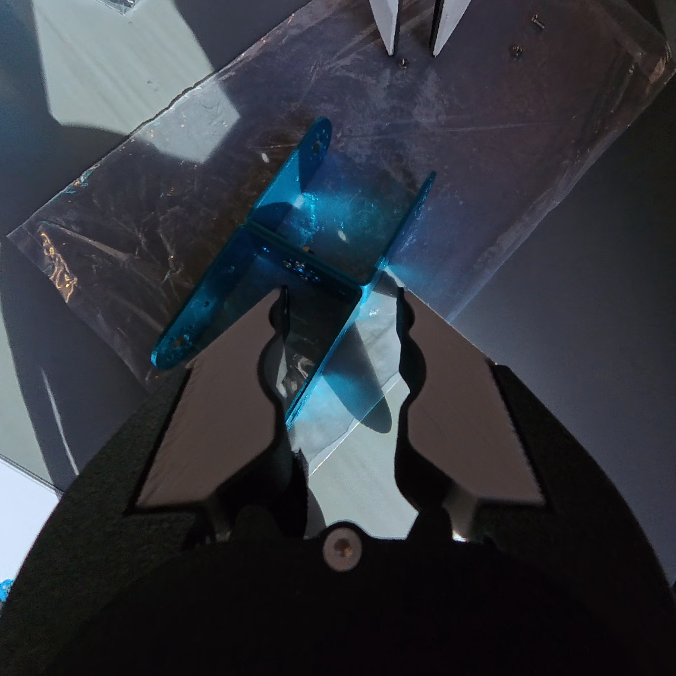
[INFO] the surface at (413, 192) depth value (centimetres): 16.5
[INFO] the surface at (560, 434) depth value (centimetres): 7.3
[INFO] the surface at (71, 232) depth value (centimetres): 16.5
